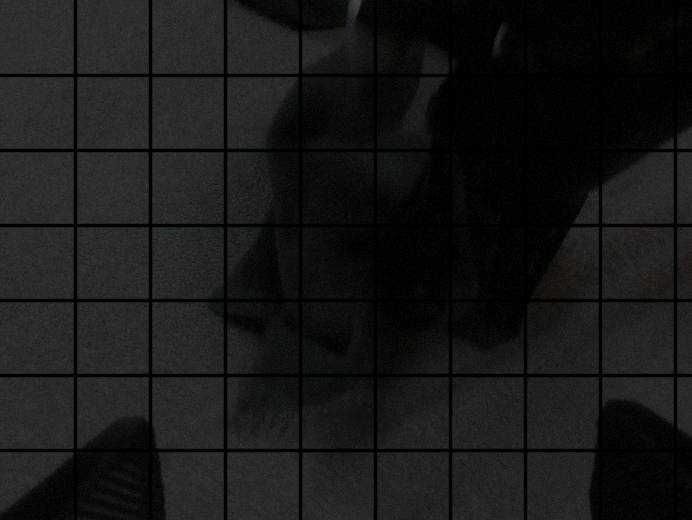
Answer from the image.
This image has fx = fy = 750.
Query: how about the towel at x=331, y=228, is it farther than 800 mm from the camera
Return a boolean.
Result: False
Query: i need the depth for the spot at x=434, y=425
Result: About 389 mm.
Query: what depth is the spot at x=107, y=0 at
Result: About 532 mm.
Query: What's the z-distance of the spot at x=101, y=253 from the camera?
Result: About 419 mm.
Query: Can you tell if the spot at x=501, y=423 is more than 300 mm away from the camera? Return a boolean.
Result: True
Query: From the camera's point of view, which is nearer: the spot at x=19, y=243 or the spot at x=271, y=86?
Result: The spot at x=19, y=243.
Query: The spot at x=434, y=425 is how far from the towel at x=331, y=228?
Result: About 121 mm.
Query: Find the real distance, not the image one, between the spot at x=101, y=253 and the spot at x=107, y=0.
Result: About 212 mm.
